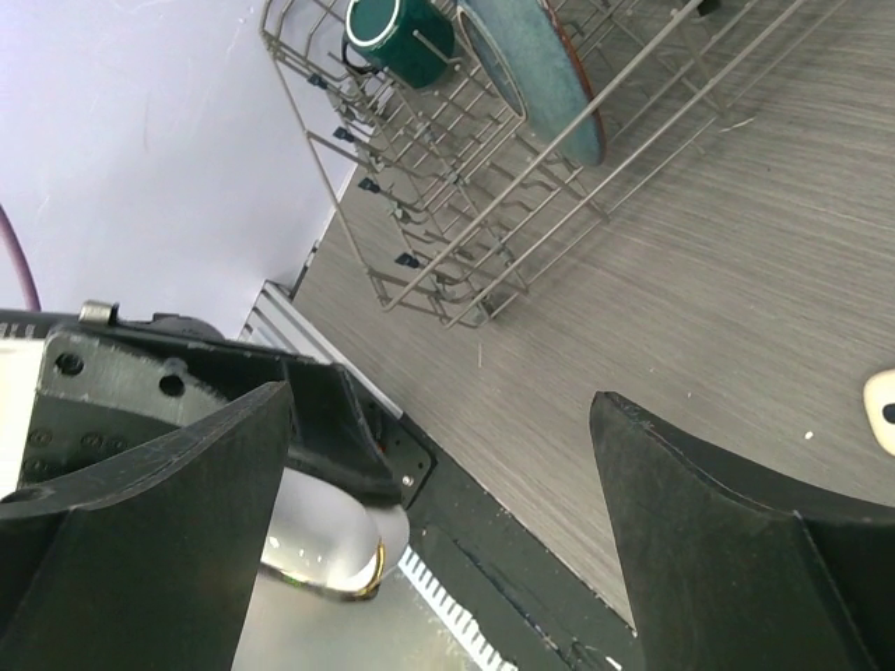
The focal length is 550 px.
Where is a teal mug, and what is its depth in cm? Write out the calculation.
Position in the image: (399, 35)
Endpoints: (344, 44), (455, 44)
Span in the image = 455 - 344 = 111 px
Physical span ≈ 11.6 cm
Depth = focal length × physical span / span in the image = 550 × 11.6 / 111 = 57.5 cm
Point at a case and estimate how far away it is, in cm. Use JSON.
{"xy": [329, 545], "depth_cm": 14.2}
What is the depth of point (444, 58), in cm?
56.6
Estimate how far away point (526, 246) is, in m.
0.522
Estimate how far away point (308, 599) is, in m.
0.632
